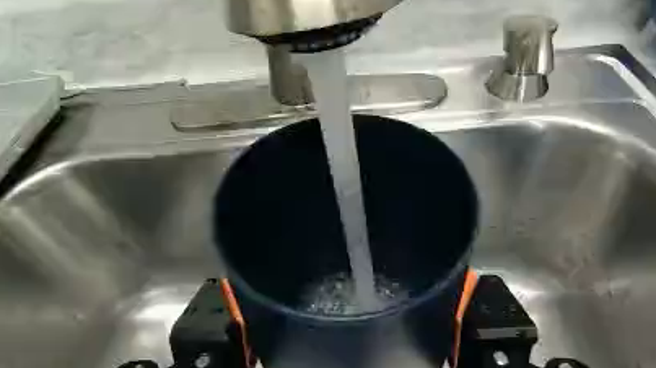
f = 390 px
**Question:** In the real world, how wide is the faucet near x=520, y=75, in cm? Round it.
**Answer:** 4

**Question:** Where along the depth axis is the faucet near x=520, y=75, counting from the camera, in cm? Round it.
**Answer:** 35

